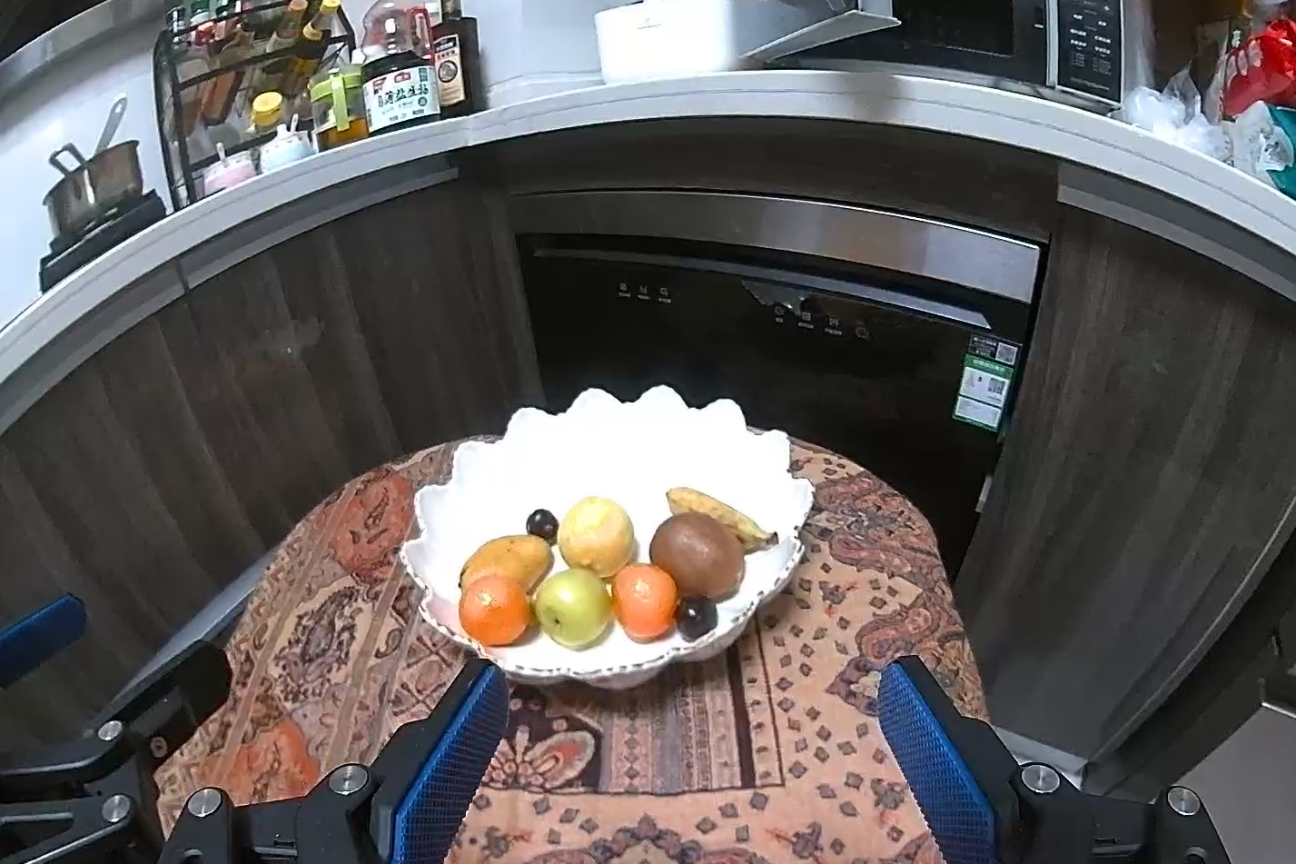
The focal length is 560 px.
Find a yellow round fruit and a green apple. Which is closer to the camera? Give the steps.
Yellow round fruit: at (596, 532), depth ≈ 37.0 cm
Green apple: at (576, 608), depth ≈ 33.6 cm
Compare the depths: 33.6 < 37.0
Closer to the camera: green apple
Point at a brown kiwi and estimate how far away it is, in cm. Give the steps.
Location: (696, 555)
Edges: (666, 519), (734, 593)
Apparent span = sqrt((734 - 666)^2 + (593 - 519)^2) = 100 px
Physical span ≈ 6.6 cm
Depth = focal length * physical span / apparent span = 560 * 6.6 / 100 = 37.0 cm
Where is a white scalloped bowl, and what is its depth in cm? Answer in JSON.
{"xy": [539, 453], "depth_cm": 46.5}
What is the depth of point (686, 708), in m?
0.325
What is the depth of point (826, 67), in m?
0.503
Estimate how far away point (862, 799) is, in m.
0.268
